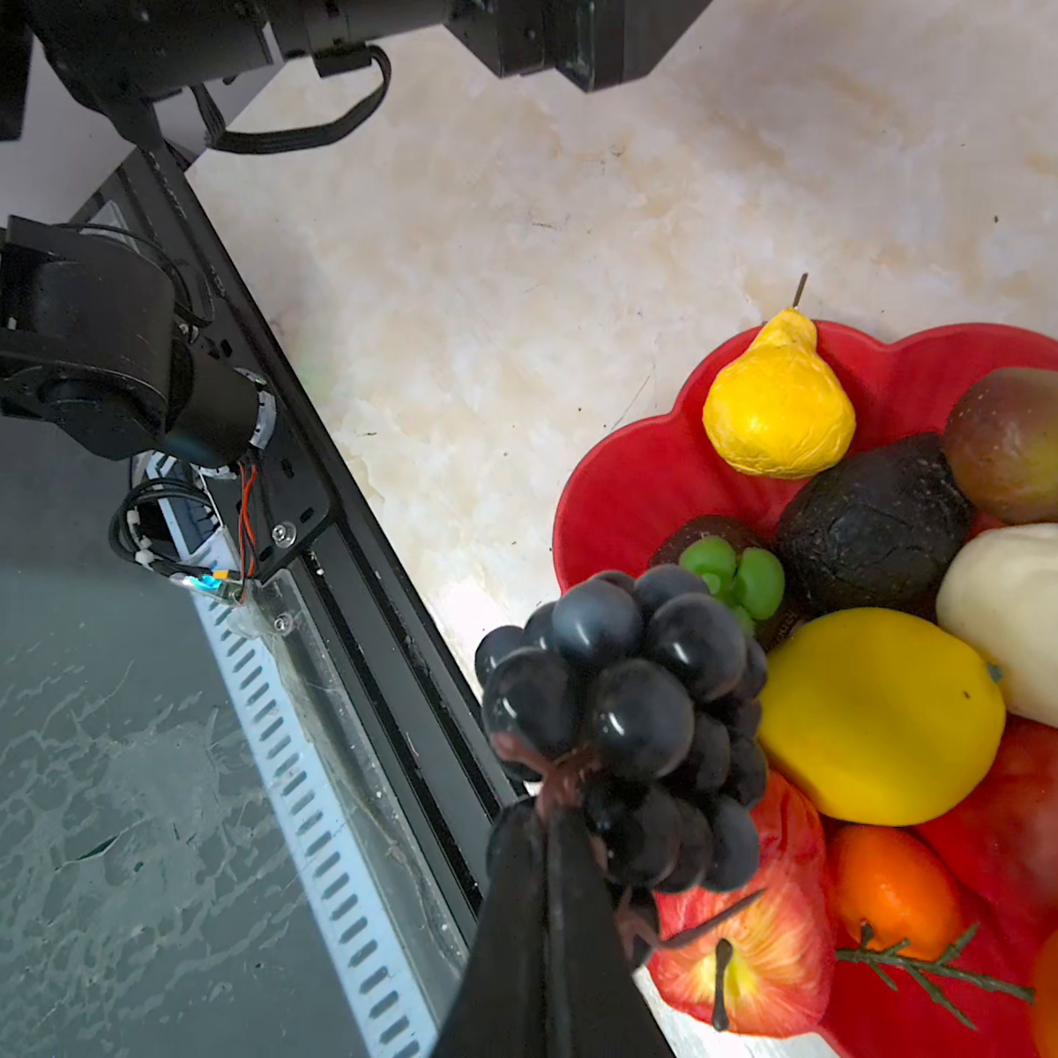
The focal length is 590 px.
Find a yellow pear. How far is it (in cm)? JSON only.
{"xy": [775, 411], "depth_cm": 22.0}
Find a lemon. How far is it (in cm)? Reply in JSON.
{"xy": [880, 713], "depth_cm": 19.2}
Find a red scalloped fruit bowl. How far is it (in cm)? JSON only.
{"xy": [625, 476], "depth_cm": 26.7}
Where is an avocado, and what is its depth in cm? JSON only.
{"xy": [868, 531], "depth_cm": 21.7}
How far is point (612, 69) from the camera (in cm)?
15.9
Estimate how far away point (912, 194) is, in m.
0.294
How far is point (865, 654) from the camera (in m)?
0.201
